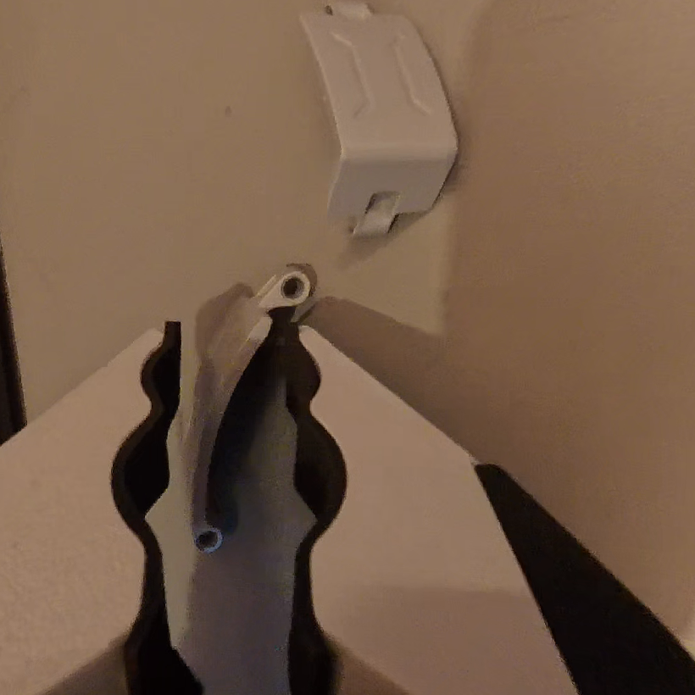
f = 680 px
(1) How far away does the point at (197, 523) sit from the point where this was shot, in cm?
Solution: 15.8 centimeters.
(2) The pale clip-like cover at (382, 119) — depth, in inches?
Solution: 5.2 inches.
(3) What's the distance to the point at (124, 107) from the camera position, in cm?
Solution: 17.6 centimeters.
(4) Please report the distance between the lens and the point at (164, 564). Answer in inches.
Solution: 6.9 inches.
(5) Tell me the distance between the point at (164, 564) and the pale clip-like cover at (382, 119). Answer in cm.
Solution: 12.2 centimeters.
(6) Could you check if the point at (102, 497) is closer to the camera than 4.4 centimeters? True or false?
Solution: False.
